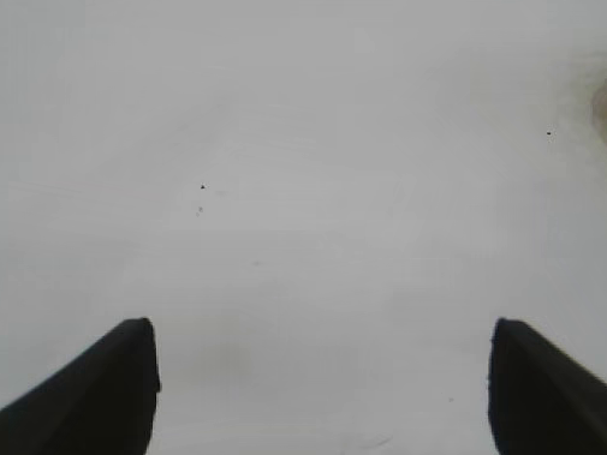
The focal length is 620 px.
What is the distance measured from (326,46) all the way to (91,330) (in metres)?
0.296

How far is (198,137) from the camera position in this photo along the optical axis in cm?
46.8

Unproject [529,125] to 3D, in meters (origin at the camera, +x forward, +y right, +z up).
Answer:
(0.465, 0.171, 0.077)

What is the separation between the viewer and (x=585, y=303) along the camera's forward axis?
0.377 metres

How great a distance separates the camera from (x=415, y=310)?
0.379m

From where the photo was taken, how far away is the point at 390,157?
0.451 meters

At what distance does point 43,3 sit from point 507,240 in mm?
454

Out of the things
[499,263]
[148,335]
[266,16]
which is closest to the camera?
[148,335]

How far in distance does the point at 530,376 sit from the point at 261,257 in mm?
311

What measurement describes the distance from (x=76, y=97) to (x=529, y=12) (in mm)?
389

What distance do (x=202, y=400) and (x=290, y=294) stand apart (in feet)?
0.268

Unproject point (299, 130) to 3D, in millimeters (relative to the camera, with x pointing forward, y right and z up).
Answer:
(469, -3, 74)

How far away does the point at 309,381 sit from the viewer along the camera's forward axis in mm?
357

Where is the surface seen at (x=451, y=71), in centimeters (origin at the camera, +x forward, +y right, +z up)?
(50.1, 12.0, 12.7)

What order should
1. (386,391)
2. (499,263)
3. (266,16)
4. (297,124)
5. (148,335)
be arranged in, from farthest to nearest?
(266,16), (297,124), (499,263), (386,391), (148,335)

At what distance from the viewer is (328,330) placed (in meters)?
0.374

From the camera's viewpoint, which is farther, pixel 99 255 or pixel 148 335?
pixel 99 255

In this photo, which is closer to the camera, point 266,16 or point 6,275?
point 6,275

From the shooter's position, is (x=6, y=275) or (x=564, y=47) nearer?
(x=6, y=275)

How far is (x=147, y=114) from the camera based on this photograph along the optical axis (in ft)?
1.587

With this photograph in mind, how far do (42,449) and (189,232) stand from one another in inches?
13.60

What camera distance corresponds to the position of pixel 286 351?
368mm

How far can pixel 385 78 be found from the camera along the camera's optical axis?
0.498m
